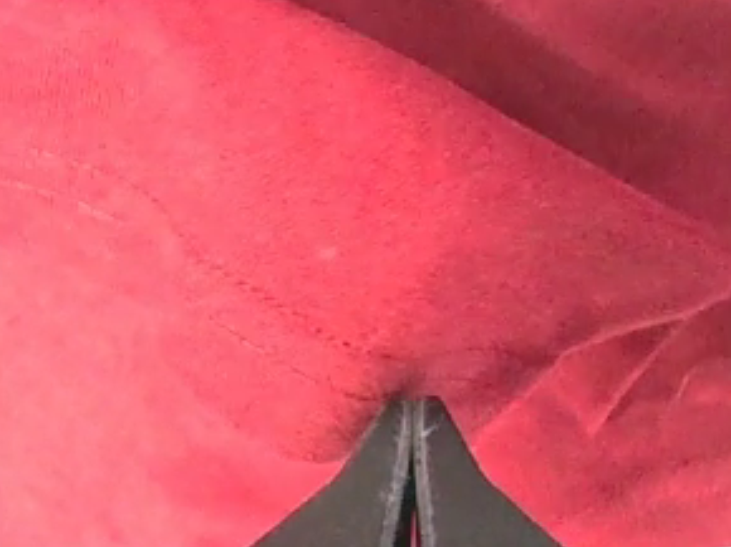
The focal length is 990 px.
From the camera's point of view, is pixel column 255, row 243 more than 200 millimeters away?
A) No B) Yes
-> A
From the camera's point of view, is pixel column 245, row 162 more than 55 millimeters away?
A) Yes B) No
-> A
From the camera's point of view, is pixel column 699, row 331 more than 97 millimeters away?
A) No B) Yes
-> B
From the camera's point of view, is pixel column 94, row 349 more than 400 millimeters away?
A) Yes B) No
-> B
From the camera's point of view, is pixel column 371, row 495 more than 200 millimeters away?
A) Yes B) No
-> B
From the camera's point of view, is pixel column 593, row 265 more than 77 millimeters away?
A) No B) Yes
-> B
